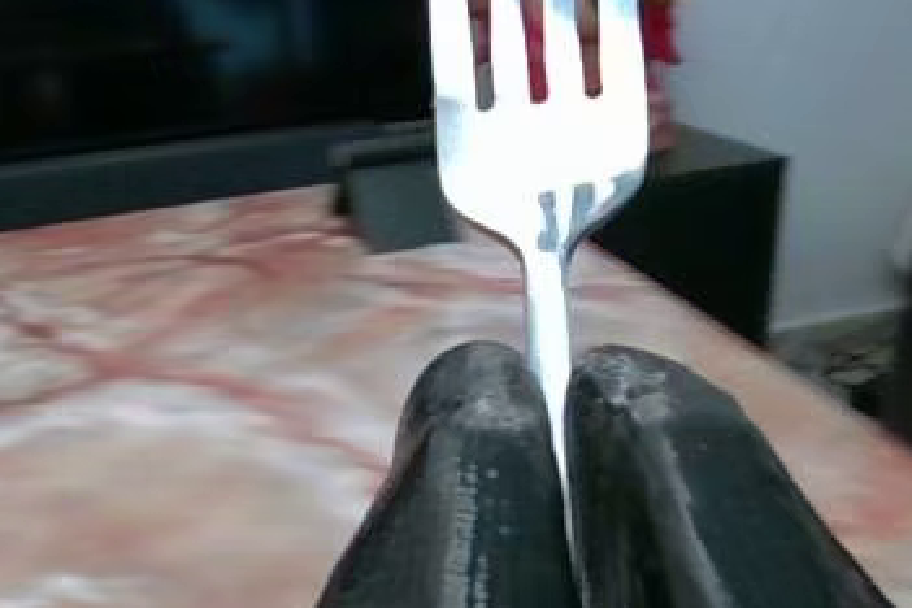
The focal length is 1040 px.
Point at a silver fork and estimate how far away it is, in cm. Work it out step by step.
Pixel: (536, 172)
Endpoints: (440, 164), (645, 152)
Span in pixels = √((645 − 440)² + (164 − 152)²) = 205 px
True span ≈ 2.3 cm
Distance from the camera = focal length × true span ÷ span in pixels = 1040 × 2.3 ÷ 205 = 11.7 cm
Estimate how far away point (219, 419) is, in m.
0.47
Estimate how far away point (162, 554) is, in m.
0.38
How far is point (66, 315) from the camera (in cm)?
61.5
